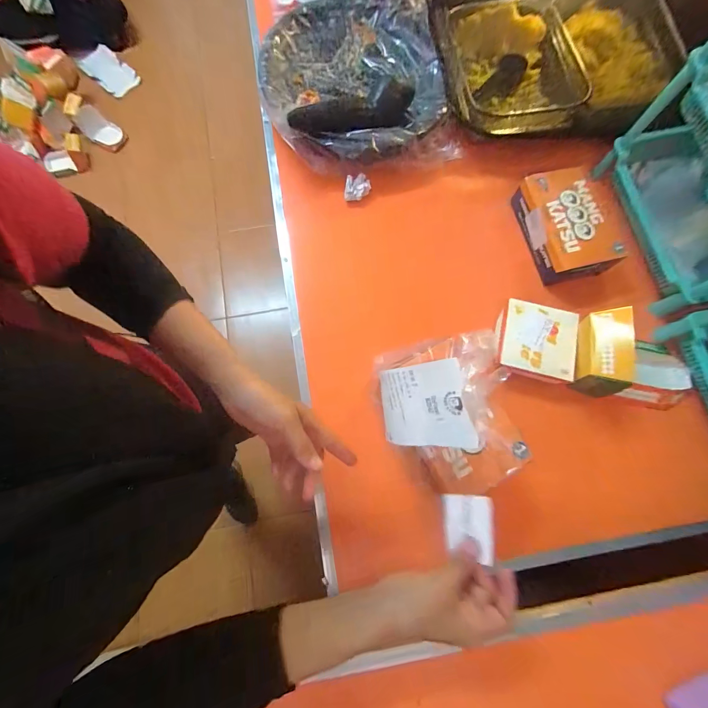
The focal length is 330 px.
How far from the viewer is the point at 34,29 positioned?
1676 mm

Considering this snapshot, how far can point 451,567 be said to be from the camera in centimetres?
29.5

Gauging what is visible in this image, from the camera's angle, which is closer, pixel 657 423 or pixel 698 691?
pixel 698 691

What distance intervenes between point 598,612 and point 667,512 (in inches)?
8.32

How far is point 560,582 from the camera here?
0.448m

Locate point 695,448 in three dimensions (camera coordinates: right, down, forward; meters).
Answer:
(0.503, 0.139, 0.492)

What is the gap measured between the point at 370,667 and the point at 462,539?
19.6 cm

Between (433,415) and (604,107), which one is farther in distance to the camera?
(604,107)

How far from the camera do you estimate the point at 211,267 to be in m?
1.868

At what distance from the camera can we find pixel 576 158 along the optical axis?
586 mm

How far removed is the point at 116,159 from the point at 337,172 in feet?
5.218

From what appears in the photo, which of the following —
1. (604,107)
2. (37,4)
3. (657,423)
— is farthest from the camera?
(37,4)

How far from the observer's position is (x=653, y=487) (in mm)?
498

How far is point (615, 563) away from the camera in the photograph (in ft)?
1.506

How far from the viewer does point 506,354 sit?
486 millimetres

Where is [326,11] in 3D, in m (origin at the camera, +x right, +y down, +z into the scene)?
(-0.052, -0.649, 0.634)

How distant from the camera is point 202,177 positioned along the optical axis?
174.3 centimetres

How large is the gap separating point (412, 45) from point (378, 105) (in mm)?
217

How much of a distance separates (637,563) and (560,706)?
20.2 centimetres

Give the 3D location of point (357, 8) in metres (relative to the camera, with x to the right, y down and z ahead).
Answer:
(0.008, -0.667, 0.646)

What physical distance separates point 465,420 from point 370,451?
0.360m

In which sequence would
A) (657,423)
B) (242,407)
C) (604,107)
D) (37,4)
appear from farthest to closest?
(37,4) → (604,107) → (657,423) → (242,407)

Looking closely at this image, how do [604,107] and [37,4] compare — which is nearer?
[604,107]
